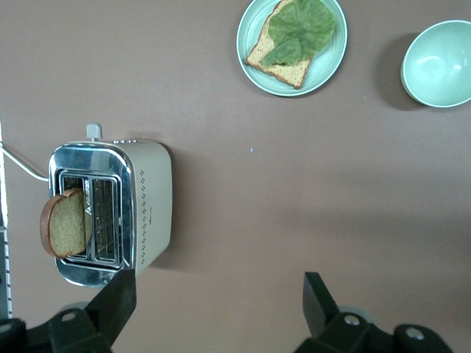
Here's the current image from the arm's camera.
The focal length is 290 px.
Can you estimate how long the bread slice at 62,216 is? 10.1 cm
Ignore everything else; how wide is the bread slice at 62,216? 6.9 cm
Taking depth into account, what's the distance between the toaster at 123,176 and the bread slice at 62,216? 11.4 cm
